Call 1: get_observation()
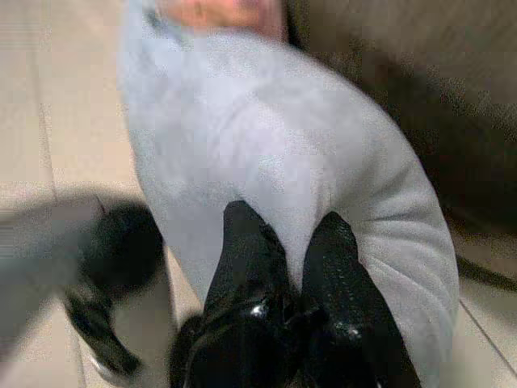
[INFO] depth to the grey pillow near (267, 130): 9.1 cm
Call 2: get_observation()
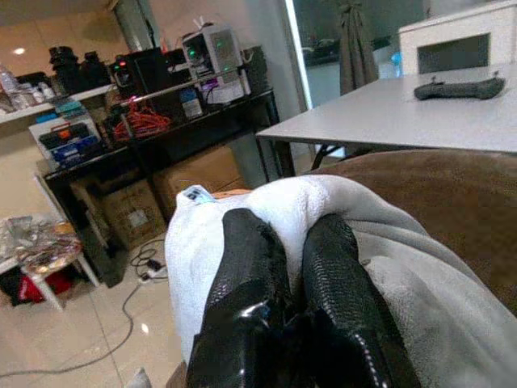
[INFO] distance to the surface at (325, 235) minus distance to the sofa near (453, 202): -39.3 cm
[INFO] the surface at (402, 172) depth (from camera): 55.7 cm
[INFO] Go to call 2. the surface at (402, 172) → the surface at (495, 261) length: 20.1 cm
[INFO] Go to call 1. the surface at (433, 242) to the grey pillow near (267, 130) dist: 8.0 cm
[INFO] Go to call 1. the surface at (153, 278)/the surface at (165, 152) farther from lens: the surface at (153, 278)
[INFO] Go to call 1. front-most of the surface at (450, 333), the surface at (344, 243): the surface at (344, 243)
